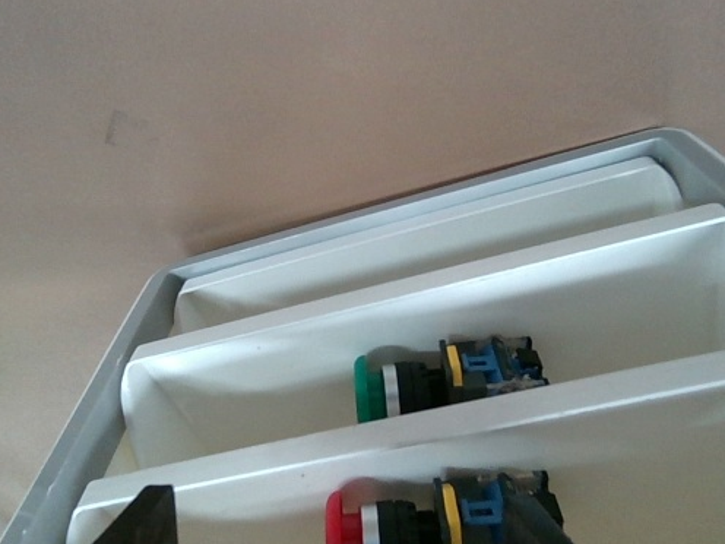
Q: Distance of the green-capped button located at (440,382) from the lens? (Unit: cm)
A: 23.1 cm
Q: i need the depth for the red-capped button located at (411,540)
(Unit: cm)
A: 17.7 cm
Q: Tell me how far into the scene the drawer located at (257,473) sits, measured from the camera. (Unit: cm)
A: 18.3 cm
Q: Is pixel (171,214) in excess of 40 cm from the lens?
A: no
